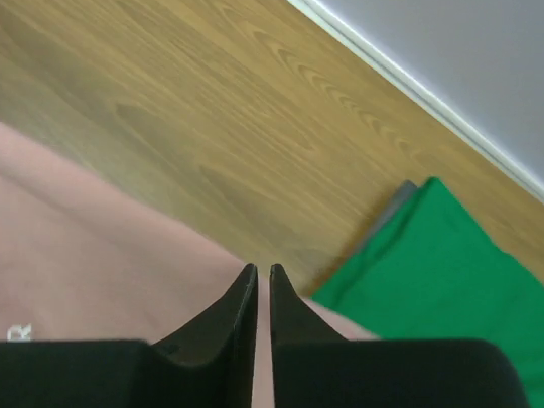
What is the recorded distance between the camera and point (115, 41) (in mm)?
439

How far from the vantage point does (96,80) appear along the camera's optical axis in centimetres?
42.4

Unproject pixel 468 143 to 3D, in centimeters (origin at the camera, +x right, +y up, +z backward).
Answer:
(24.8, 7.6, -49.4)

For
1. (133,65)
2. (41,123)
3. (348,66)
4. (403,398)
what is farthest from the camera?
(348,66)

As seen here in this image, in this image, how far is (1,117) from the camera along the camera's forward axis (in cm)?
39.8

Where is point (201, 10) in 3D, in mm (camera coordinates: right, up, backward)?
(-81, 224, -467)

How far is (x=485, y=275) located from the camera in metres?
0.387

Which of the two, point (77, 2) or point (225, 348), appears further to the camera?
point (77, 2)

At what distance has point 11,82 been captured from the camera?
40.8 cm

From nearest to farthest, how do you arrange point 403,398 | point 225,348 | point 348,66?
point 403,398
point 225,348
point 348,66

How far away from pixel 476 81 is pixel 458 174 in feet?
0.353

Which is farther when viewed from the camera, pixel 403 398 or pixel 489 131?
pixel 489 131

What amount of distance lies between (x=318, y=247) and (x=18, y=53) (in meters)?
0.372

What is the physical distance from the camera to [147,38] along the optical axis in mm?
446

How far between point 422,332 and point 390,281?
0.184 feet

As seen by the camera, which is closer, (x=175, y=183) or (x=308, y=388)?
(x=308, y=388)

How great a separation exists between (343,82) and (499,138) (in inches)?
8.22

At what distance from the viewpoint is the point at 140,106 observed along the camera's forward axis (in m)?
0.426

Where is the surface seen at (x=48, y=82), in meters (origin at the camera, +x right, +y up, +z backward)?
(-0.231, 0.126, -0.415)

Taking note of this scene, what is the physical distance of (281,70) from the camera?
46.6 centimetres

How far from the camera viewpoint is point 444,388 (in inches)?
1.20

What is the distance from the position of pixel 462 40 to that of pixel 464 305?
0.276 meters

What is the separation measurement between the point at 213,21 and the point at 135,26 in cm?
8.7
